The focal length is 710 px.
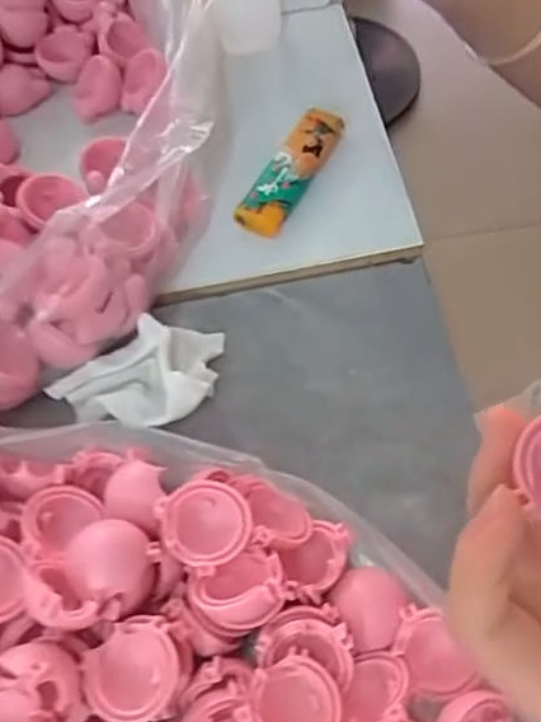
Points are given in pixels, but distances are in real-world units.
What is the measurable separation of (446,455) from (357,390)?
0.047m

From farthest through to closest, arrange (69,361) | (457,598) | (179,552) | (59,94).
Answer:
(59,94)
(69,361)
(179,552)
(457,598)

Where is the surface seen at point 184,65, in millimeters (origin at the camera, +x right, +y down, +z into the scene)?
(-42, -147, 359)

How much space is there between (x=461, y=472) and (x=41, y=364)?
176mm

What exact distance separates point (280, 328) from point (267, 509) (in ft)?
0.297

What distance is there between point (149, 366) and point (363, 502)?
0.109 meters

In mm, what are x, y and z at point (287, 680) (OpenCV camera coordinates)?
(6, 103, 225)

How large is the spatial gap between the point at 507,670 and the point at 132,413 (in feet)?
0.583

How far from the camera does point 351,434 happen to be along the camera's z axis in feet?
0.956

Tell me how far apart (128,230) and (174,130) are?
0.174 feet

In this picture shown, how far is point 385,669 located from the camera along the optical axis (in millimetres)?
236

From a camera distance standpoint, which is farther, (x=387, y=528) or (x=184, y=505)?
(x=387, y=528)

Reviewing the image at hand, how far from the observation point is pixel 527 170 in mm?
1334

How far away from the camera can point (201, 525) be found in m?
0.245

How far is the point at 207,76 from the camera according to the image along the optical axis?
1.212 feet

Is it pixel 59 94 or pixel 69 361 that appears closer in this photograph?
pixel 69 361

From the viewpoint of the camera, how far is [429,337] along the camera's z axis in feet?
1.015

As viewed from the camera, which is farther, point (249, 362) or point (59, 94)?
point (59, 94)

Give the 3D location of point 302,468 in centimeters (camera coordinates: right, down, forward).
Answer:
(1.3, 4.4, 28.6)

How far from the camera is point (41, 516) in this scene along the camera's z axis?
0.254 meters

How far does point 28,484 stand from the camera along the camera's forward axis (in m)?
0.263

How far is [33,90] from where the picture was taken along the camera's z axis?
0.401 metres

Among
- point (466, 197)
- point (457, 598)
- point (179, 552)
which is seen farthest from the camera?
point (466, 197)
